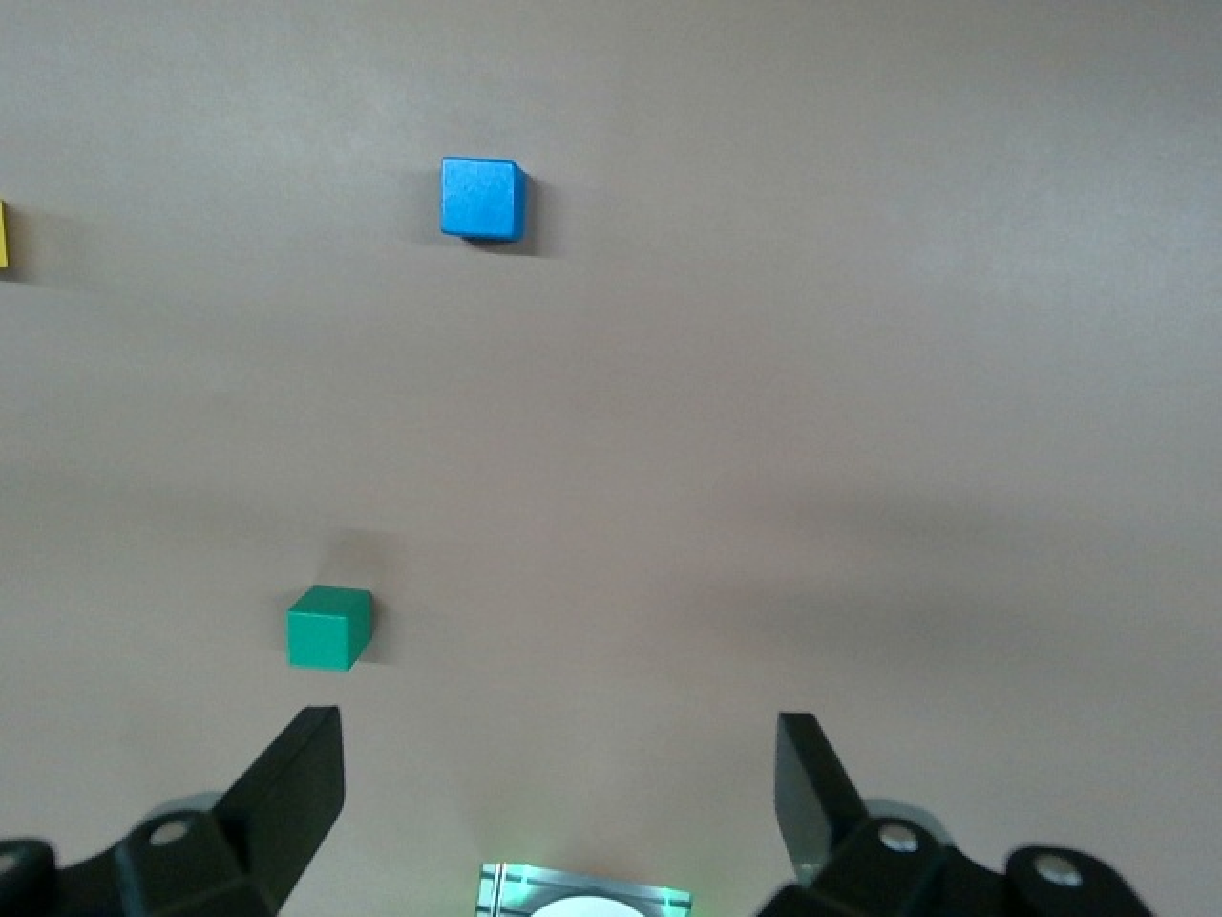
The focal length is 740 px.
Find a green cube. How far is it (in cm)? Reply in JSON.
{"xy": [331, 629], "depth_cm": 57.5}
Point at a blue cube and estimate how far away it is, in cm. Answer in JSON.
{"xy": [480, 199], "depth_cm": 49.0}
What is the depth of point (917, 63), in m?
0.506
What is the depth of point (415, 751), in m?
0.654
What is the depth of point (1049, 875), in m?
0.095
